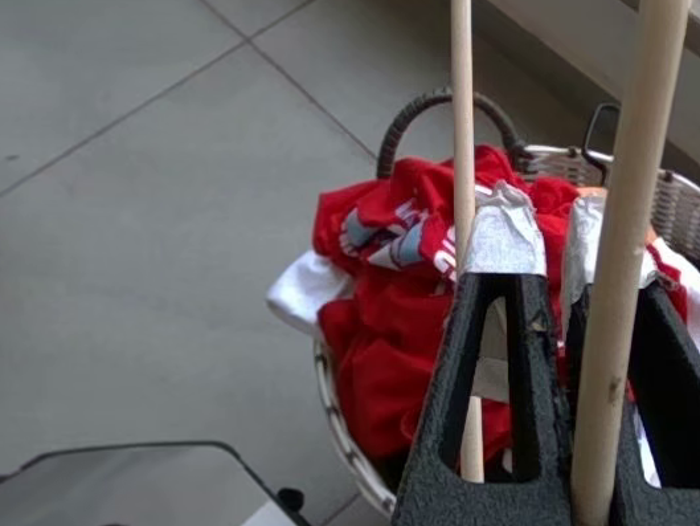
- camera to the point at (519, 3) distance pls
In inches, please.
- About 41.6 inches.
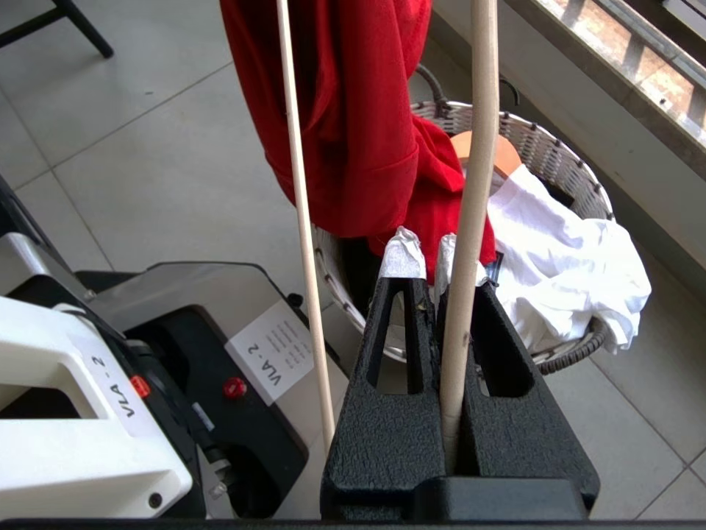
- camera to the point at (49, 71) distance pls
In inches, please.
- About 44.2 inches.
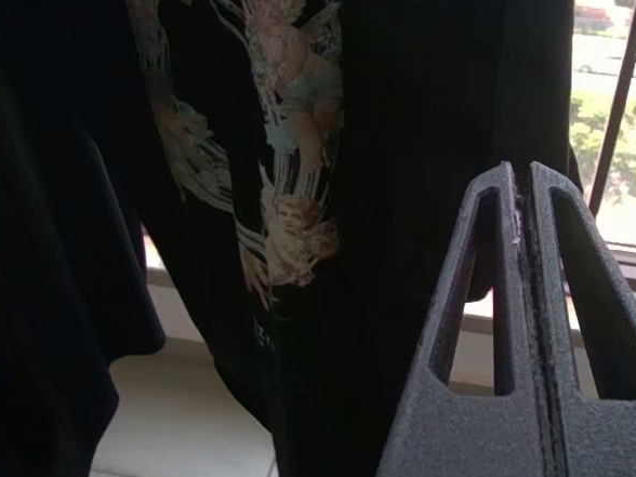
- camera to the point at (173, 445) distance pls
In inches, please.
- About 52.9 inches.
